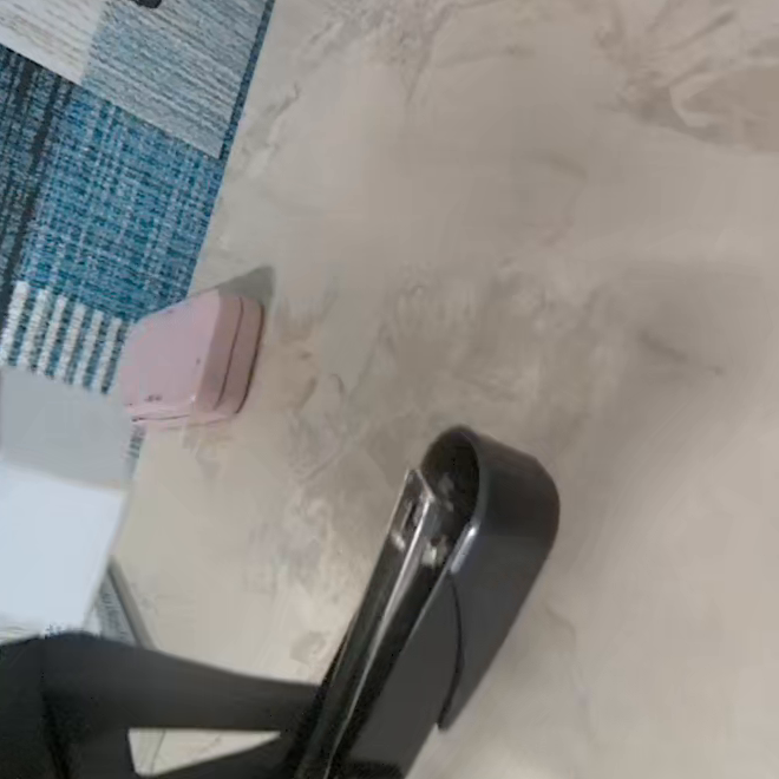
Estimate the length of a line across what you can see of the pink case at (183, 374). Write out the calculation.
True size ~ 7.4 cm
Edges: (173, 425), (201, 294)
Size in pixels = sqrt((201 - 173)**2 + (425 - 294)**2) = 134 px
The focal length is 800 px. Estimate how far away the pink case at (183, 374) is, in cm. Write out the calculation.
Depth = focal length * true size / size in pixels = 800 * 7.4 / 134 = 44.2 cm
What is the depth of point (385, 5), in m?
0.432
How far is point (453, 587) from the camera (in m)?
0.166
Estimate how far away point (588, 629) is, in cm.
22.5
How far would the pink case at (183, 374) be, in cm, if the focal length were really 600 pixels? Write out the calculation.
Depth = focal length * true size / size in pixels = 600 * 7.4 / 134 = 33.1 cm
